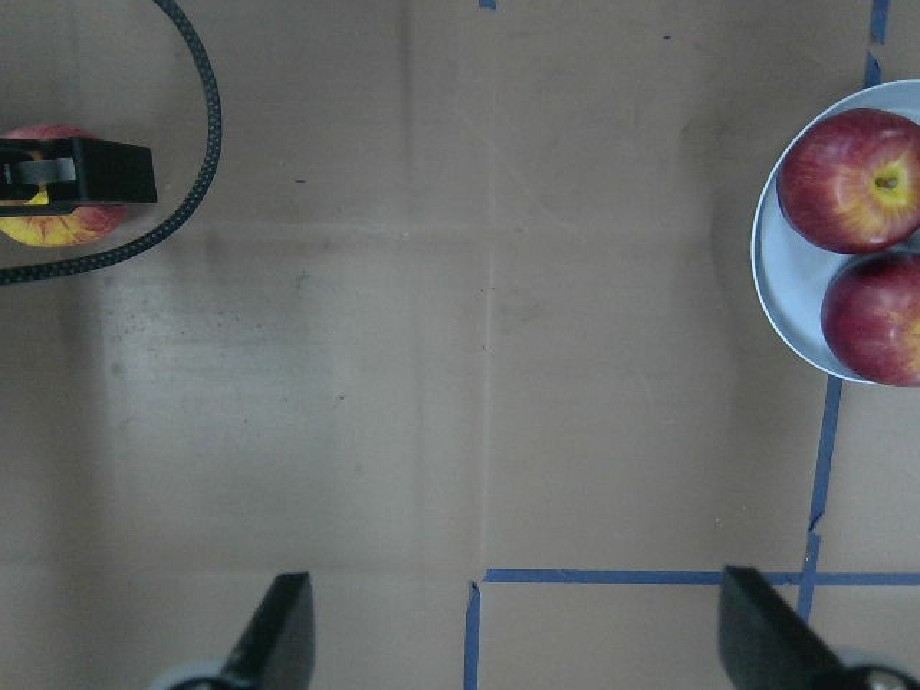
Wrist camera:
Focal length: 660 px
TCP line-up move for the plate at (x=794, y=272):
Right: 0.195 m / up: 0.080 m
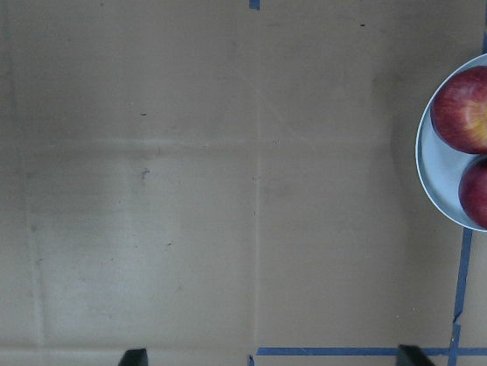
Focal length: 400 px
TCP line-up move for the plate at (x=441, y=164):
Right: 0.197 m / up: 0.082 m
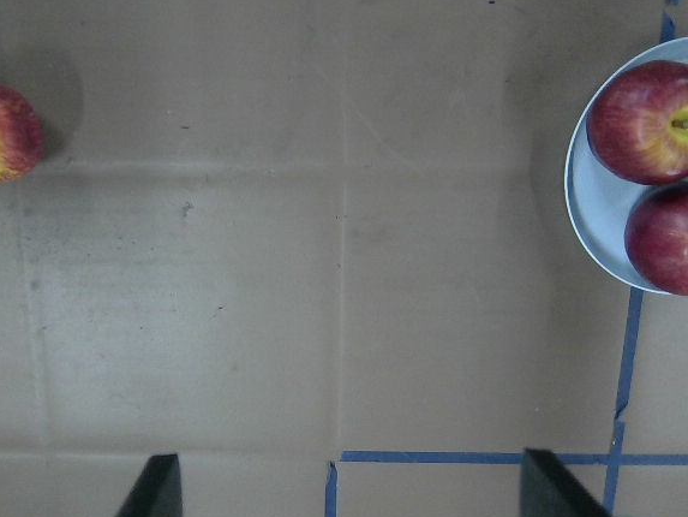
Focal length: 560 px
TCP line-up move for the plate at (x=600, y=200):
Right: 0.207 m / up: 0.081 m
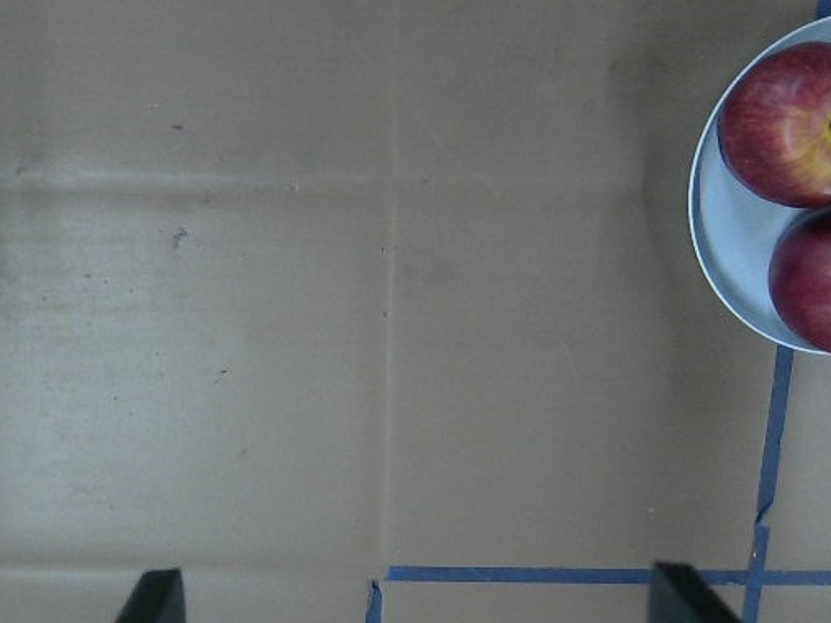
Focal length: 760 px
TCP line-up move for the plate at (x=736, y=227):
Right: 0.198 m / up: 0.080 m
